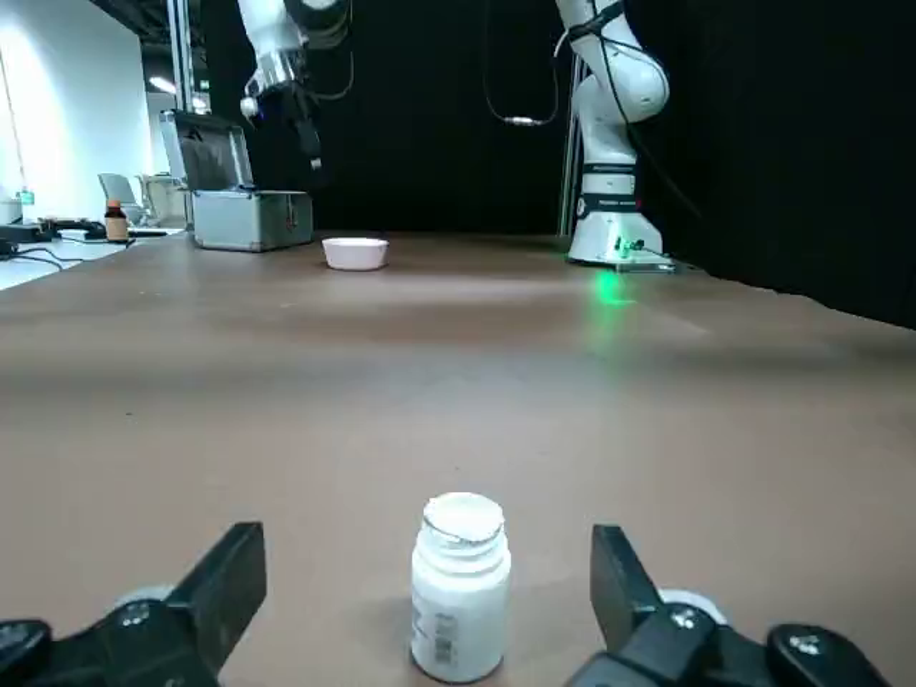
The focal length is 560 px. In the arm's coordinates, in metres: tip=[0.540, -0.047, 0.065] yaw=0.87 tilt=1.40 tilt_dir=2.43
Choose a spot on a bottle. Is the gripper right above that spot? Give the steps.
Bottle: at (460, 584)
Spot straight below the gripper: below the image
Gap right in the image ≈ 0.009 m
Gap up in the image ≈ 0.011 m
Image right, in the arm's axes = (cos(yaw), sin(yaw)) = (cos(0.87), sin(0.87)) = (0.645, 0.764)
Image up, in the arm's axes = (-sin(yaw), cos(yaw)) = (-0.764, 0.645)
Move = gap right · image right + gap up · image up = 0.009 · (0.645, 0.764) + 0.011 · (-0.764, 0.645) = (-0.003, 0.014) m
Goal = tip + move = (0.540, -0.047) + (-0.003, 0.014) = (0.537, -0.033) m
Length of the move = √((-0.003)² + 0.014²) = 0.014 m
Lined up (within 0.02 m)? 0.014 < 0.02, so yes
